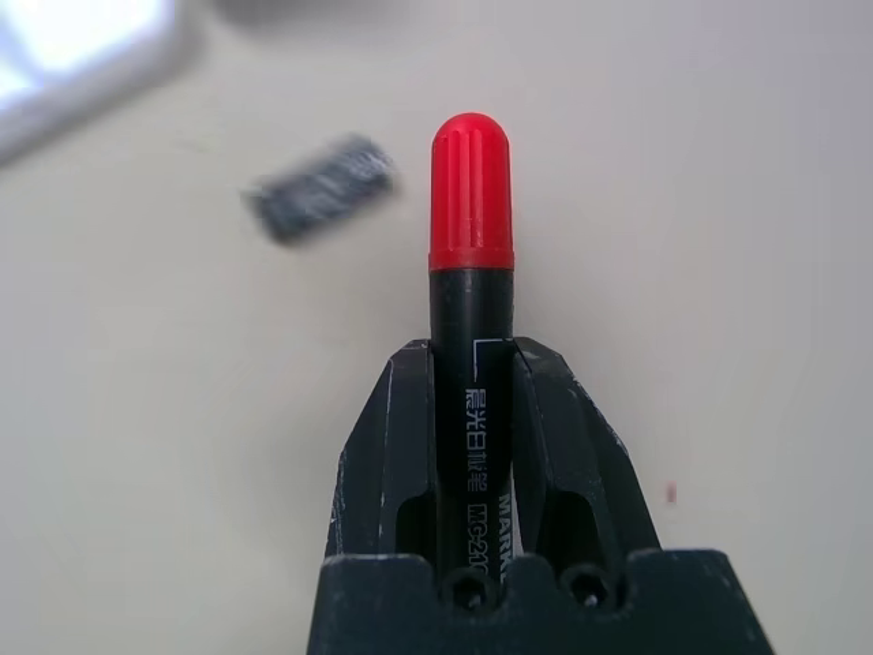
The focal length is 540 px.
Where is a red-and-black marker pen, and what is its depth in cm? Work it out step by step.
Location: (471, 210)
Edges: (431, 347), (513, 347)
Span in the image = 513 - 431 = 82 px
Physical span ≈ 1.8 cm
Depth = focal length * physical span / span in the image = 540 * 1.8 / 82 = 11.9 cm
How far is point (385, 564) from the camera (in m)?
0.064
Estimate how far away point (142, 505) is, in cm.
16.8
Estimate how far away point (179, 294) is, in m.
0.171
